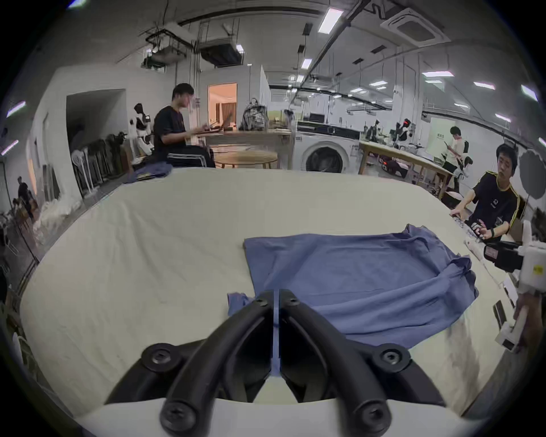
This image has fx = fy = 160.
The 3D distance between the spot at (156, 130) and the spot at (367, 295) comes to 182.1 centimeters.
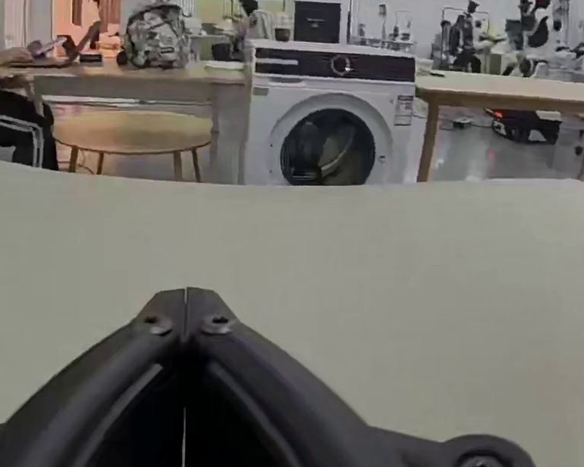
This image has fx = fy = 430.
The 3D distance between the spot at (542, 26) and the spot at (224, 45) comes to 425.2 centimeters.
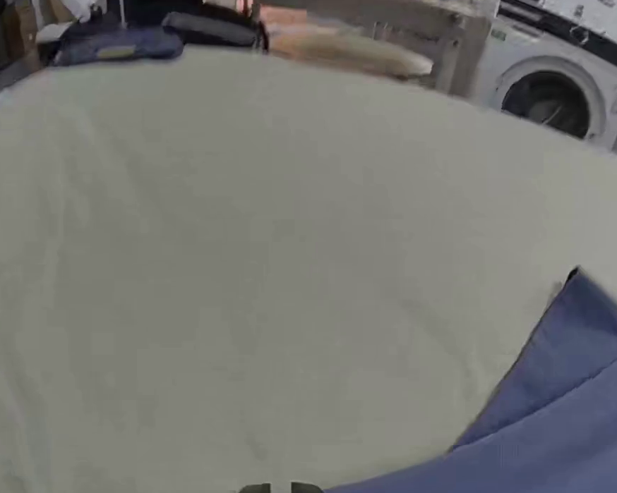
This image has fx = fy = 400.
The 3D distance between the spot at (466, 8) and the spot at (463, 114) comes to 78.7 centimeters.
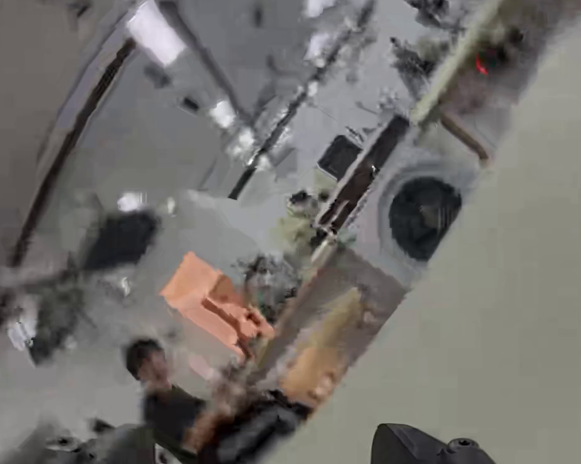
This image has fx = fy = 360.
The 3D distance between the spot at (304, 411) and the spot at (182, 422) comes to 61.2 centimeters.
